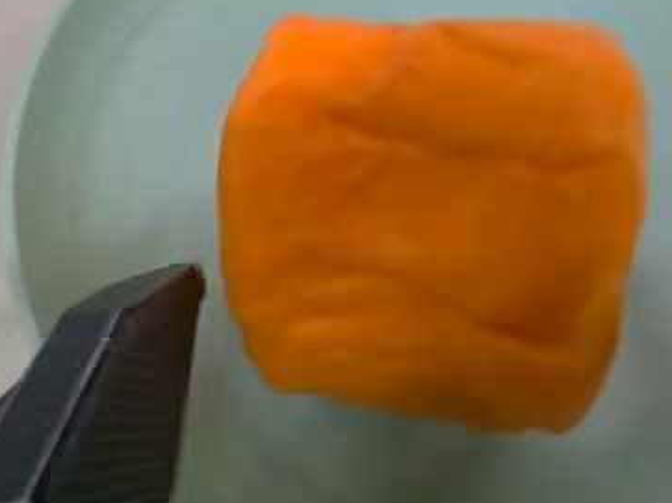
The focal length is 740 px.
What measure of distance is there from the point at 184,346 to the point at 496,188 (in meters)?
0.045

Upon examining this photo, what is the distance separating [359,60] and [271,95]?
0.041 ft

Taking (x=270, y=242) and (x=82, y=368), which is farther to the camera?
(x=270, y=242)

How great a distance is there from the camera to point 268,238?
97 millimetres

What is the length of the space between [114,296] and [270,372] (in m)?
0.025

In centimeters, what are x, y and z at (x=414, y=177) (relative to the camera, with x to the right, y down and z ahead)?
(1.0, -1.0, 9.5)

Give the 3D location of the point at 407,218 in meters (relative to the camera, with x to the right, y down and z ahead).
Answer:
(0.009, -0.004, 0.093)

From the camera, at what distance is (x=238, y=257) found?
0.098 meters

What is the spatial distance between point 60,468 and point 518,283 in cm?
5.8

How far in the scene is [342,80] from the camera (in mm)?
95

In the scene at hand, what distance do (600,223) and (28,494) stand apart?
74mm

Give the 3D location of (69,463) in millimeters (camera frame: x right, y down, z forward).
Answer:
(-23, 18, 62)

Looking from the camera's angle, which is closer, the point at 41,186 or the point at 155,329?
the point at 155,329

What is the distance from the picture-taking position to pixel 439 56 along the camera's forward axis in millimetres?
96

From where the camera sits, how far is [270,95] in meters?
0.096

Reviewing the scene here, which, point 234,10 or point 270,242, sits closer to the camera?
point 270,242

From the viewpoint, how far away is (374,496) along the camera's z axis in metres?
0.112

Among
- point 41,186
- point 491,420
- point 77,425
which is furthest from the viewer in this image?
point 41,186

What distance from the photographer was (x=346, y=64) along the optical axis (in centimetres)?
9.6

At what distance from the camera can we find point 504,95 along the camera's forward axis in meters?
0.094

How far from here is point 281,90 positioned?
0.096 metres

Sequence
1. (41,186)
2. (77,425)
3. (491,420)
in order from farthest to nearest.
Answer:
1. (41,186)
2. (491,420)
3. (77,425)
